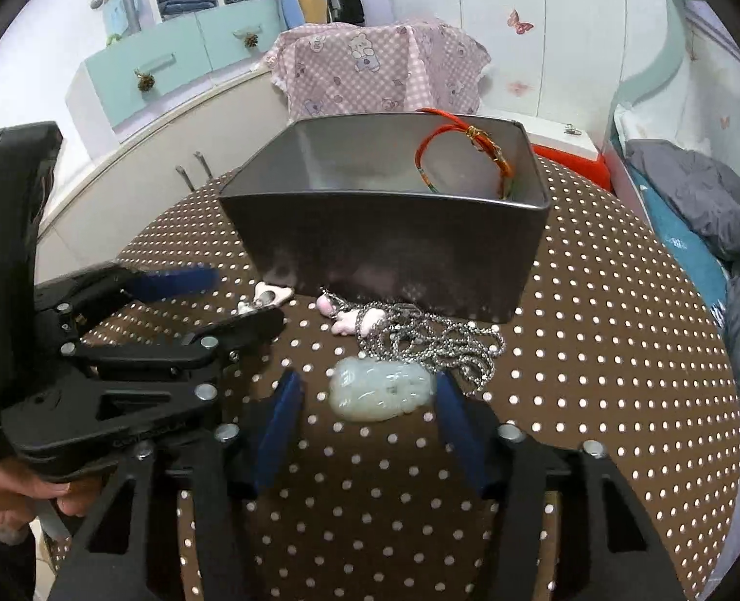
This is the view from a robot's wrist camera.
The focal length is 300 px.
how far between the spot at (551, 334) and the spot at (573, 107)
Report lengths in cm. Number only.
153.5
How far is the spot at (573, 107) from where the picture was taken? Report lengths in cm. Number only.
95.8
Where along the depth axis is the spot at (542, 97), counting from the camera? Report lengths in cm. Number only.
101.3
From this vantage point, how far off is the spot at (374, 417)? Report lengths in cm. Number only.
11.6
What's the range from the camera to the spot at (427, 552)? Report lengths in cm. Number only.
8.1
